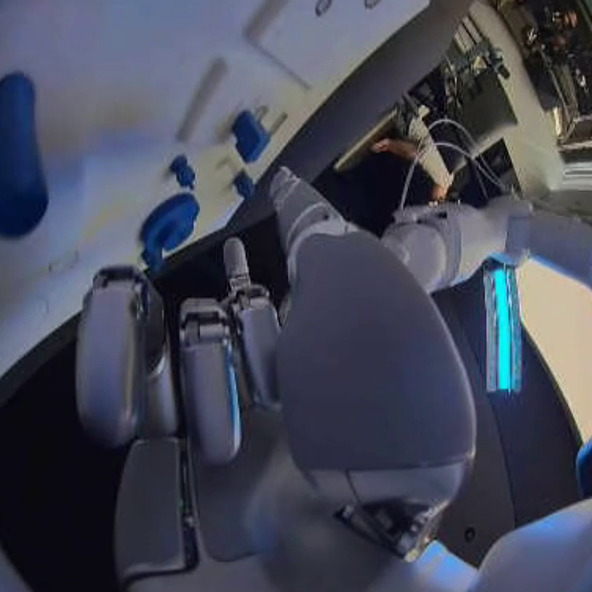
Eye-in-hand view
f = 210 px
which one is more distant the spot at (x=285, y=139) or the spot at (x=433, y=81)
The spot at (x=433, y=81) lies farther out.

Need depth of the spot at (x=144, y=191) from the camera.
Roughly 12 cm from the viewpoint.

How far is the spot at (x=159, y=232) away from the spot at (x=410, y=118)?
Just about 145 cm.

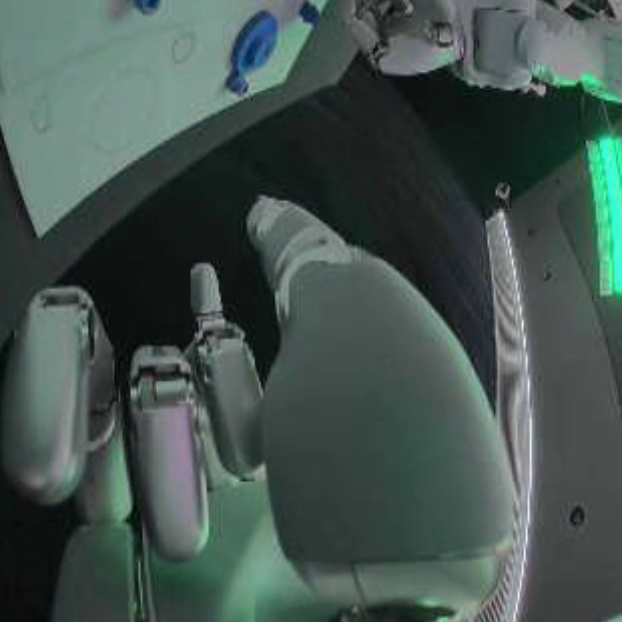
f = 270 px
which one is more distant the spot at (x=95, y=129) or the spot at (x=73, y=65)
The spot at (x=95, y=129) lies farther out.

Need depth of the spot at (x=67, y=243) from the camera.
Roughly 19 cm from the viewpoint.

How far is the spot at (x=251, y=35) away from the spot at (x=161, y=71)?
Just about 10 cm.

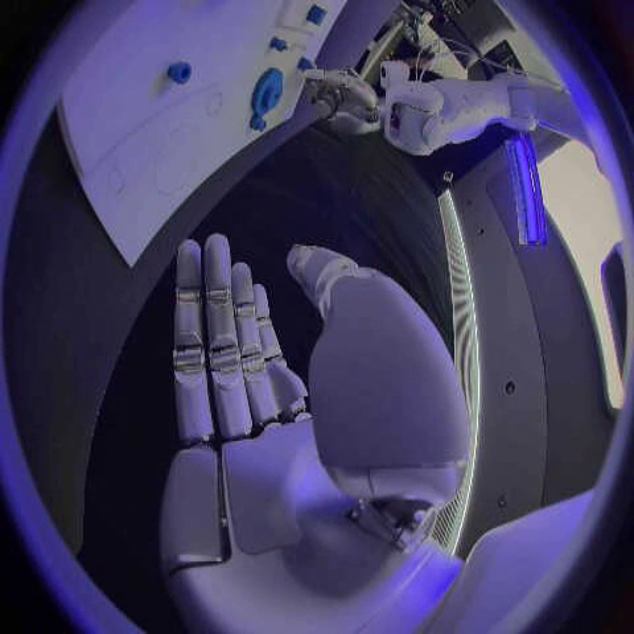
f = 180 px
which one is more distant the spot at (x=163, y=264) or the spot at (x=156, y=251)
The spot at (x=163, y=264) lies farther out.

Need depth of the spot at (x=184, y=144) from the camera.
Roughly 12 cm from the viewpoint.

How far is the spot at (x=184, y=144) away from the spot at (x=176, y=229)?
Just about 12 cm.

